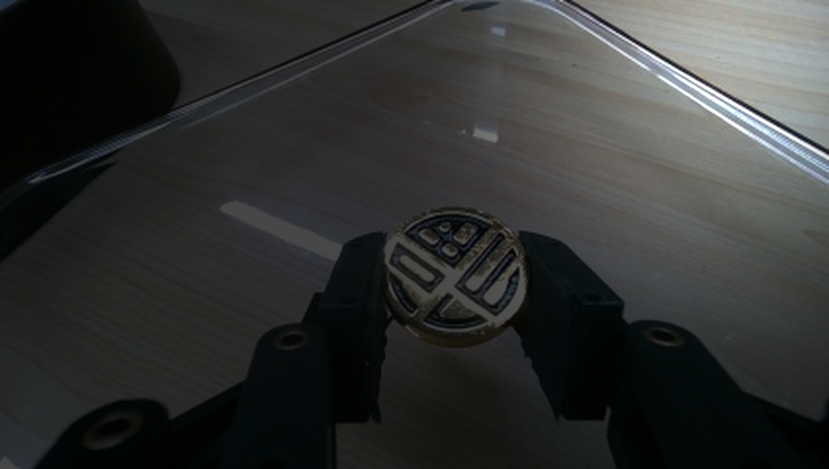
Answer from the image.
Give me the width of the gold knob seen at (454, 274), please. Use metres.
0.029
